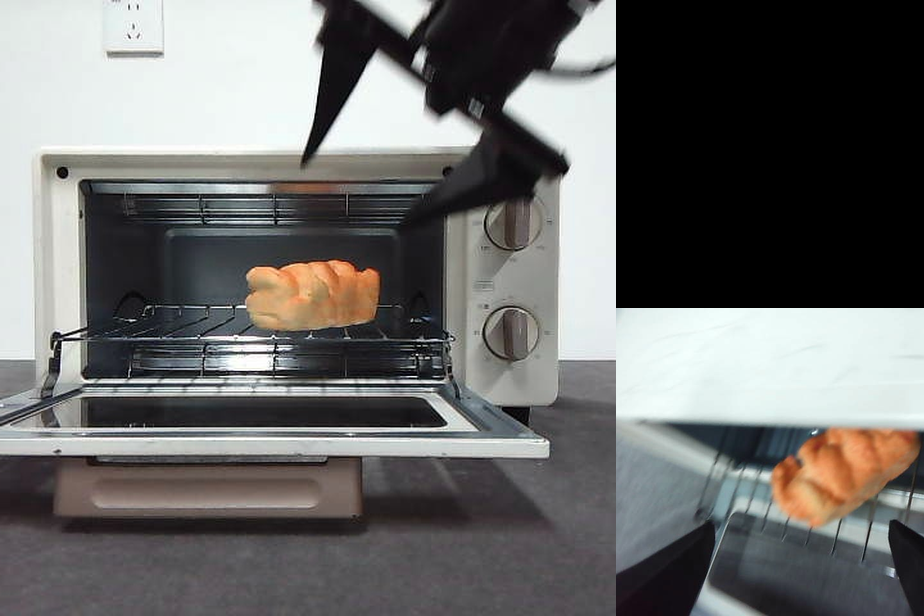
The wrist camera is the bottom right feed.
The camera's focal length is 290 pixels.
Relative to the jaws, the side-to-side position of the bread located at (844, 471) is 26 mm right.
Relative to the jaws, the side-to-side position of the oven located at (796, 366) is 3 mm left.
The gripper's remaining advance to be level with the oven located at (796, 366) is 14 mm.
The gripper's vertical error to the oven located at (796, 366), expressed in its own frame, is 66 mm up.
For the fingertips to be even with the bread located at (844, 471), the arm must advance 62 mm.
